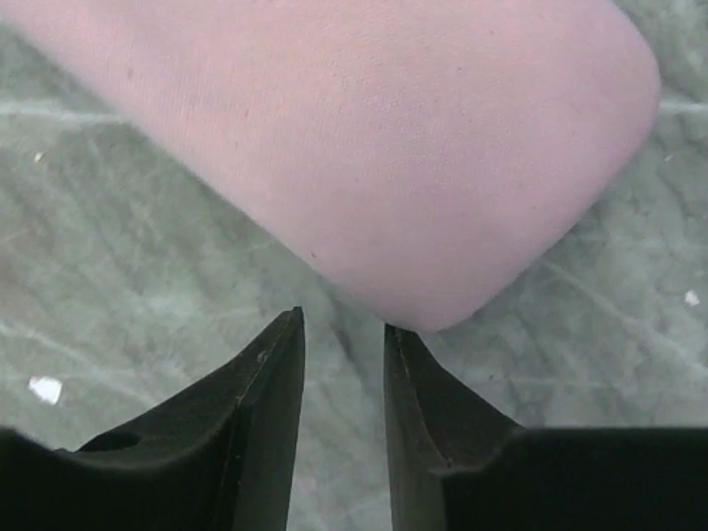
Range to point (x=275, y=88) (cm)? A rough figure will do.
10

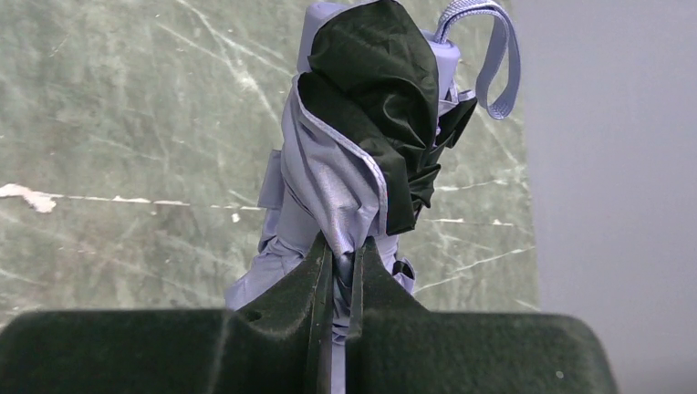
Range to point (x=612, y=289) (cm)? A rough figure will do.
50

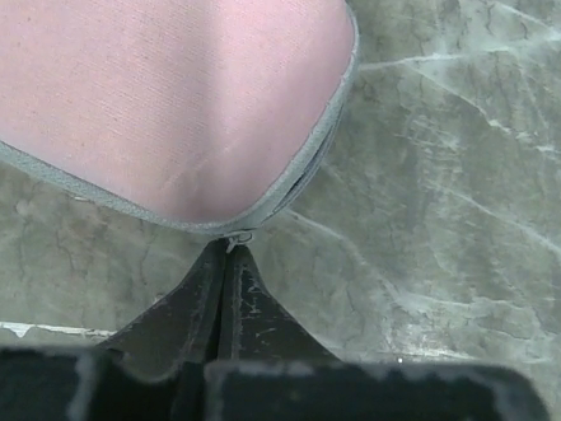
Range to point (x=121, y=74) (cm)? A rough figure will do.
11

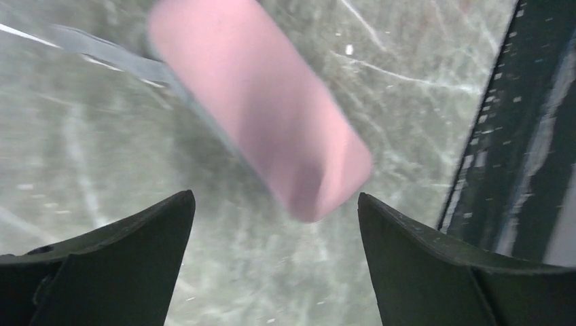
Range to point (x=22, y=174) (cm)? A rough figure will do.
20

